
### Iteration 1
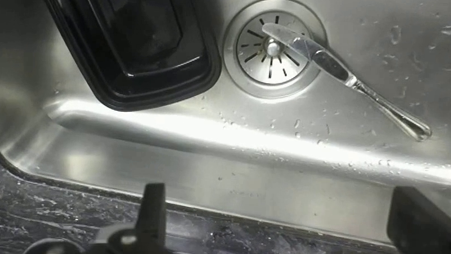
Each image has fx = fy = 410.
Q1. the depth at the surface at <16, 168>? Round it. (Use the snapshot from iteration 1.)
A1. Roughly 41 cm.


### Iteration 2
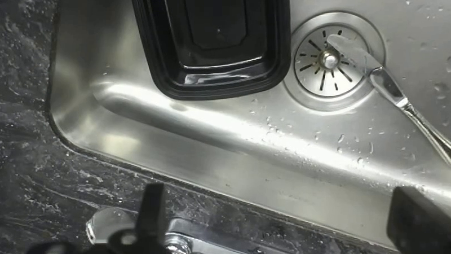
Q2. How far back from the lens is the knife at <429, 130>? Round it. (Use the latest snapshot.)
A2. Roughly 51 cm.

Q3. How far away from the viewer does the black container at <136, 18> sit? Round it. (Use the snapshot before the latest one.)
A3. The depth is 46 cm.

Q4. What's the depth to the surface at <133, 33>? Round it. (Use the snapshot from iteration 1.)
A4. The camera is 46 cm from the surface at <133, 33>.

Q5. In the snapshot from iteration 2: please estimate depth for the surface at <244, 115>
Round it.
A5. I'd estimate 51 cm.

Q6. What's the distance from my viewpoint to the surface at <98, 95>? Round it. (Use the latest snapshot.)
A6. Maybe 48 cm.

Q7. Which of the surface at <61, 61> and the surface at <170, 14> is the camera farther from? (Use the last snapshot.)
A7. The surface at <170, 14>, by depth.

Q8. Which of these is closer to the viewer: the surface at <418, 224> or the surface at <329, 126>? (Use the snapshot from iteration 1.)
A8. Should be the surface at <418, 224>.

